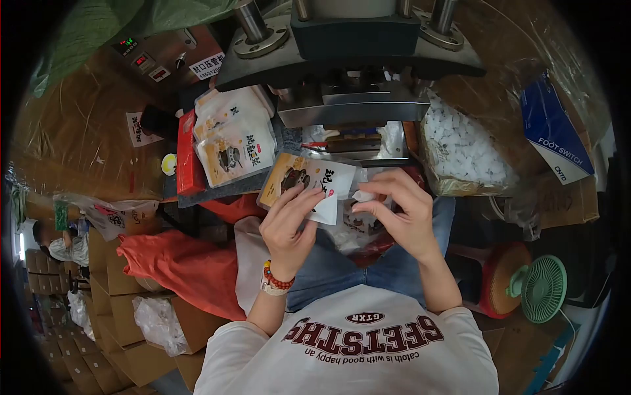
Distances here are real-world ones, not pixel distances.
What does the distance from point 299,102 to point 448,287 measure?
1.199ft

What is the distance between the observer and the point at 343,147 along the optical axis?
0.375 meters

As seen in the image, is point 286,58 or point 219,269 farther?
point 219,269

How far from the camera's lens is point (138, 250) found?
37.4cm

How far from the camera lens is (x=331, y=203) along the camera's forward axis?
0.257 meters

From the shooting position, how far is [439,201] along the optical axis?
515 millimetres

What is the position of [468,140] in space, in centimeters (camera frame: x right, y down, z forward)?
(31.7, -13.1, 30.8)

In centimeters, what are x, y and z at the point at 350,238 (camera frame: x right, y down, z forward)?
(10.2, 9.4, 55.4)

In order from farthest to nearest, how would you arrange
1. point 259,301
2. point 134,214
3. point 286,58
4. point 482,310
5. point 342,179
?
point 482,310
point 134,214
point 259,301
point 342,179
point 286,58

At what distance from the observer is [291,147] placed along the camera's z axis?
420 millimetres

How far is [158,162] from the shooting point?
1.489 feet

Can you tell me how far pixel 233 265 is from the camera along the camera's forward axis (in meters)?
0.874

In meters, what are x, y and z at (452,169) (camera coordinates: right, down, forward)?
(0.268, -0.068, 0.322)

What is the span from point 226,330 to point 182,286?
0.300 meters

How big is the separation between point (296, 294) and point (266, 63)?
1.650 ft

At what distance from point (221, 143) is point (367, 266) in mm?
487

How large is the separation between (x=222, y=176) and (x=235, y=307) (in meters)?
0.626

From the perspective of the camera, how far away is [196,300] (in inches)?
20.66

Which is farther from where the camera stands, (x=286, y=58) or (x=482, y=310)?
(x=482, y=310)

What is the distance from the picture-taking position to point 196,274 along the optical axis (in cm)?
55.8

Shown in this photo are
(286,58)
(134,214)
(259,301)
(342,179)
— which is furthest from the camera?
(134,214)

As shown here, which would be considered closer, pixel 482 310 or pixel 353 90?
pixel 353 90

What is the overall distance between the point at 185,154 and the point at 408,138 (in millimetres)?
520
